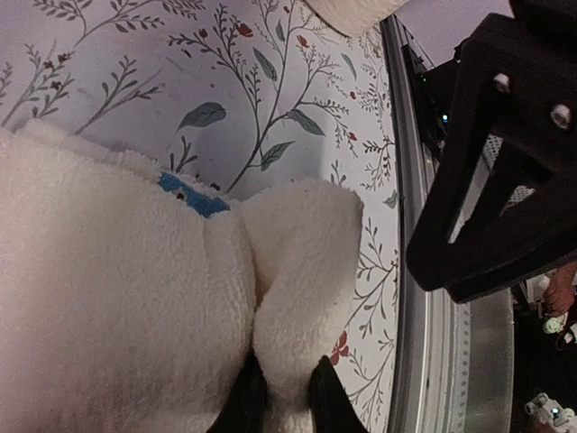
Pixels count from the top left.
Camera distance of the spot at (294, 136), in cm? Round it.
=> 16 cm
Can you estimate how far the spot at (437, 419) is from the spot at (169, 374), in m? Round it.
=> 0.24 m
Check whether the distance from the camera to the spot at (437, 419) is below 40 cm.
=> yes
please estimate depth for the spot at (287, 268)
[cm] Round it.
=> 9 cm
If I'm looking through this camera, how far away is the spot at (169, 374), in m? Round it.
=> 0.07 m
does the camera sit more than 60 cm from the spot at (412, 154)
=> no
